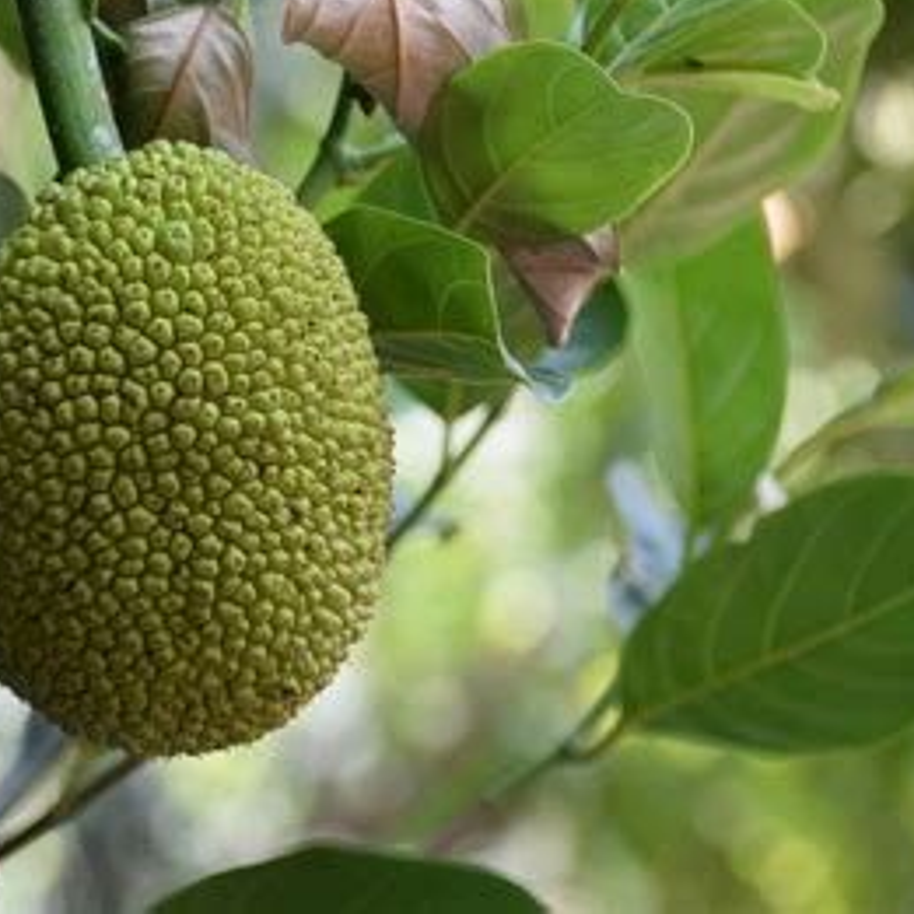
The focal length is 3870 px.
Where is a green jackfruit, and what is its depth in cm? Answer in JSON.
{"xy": [162, 453], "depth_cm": 134.7}
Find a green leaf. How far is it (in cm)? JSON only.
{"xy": [712, 369], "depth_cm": 184.5}
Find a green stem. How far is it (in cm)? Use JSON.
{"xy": [54, 26], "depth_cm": 142.9}
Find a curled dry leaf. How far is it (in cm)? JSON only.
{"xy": [397, 8], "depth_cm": 141.7}
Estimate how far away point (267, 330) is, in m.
1.36
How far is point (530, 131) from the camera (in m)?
1.43
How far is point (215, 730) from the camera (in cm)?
137.9
